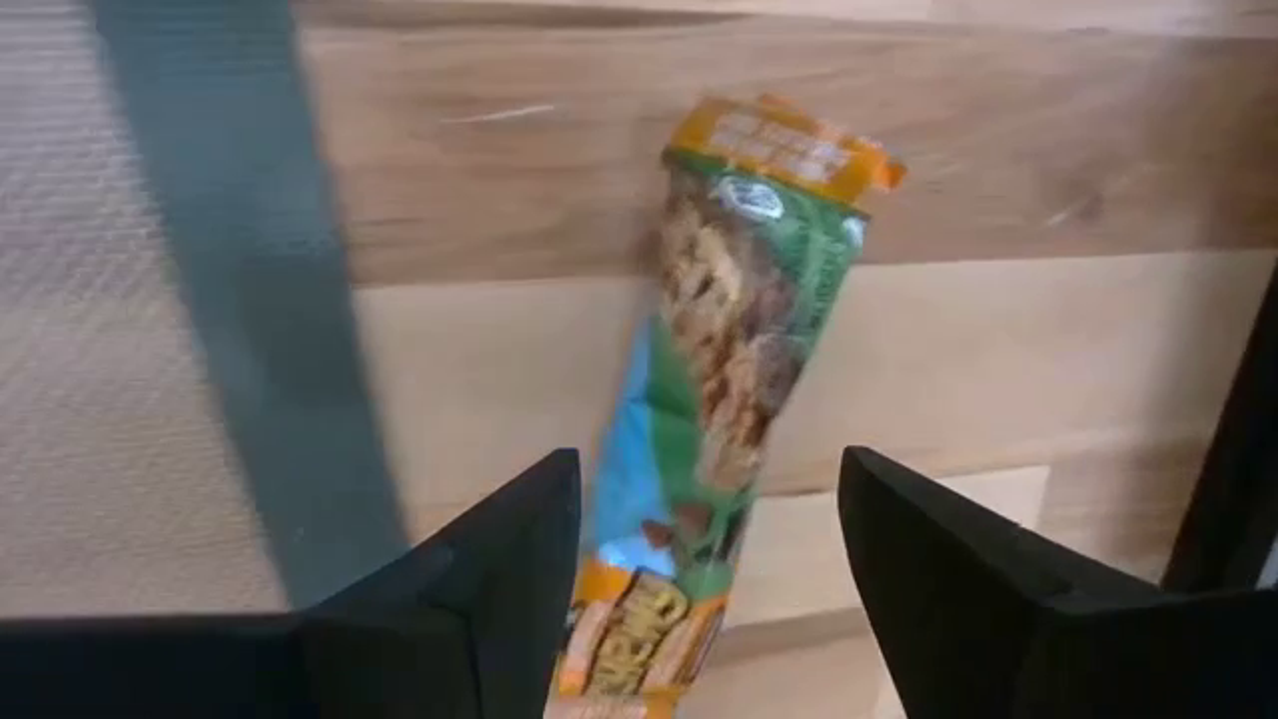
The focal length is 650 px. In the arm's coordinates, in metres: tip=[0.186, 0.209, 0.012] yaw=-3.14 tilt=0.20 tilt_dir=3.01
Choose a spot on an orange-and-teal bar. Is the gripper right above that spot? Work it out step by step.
Orange-and-teal bar: at (729, 380)
Where the gripper would land: (697, 452)
Offset right in the image ≈ 0.005 m
Offset up in the image ≈ 0.014 m
Image right, in the arm's axes = (cos(yaw), sin(yaw)) = (cos(-3.14), sin(-3.14)) = (-1.000, -0.002)
Image up, in the arm's axes = (-sin(yaw), cos(yaw)) = (0.002, -1.000)
Move = offset right * image right + offset up * image up = 0.005 * (-1.000, -0.002) + 0.014 * (0.002, -1.000) = (-0.005, -0.014) m
Target = tip + move = (0.186, 0.209) + (-0.005, -0.014) = (0.181, 0.195) m
Distance to move = sqrt((-0.005)^2 + (-0.014)^2) = 0.015 m
Lined up (within 0.02 m)? 0.015 < 0.02, so yes
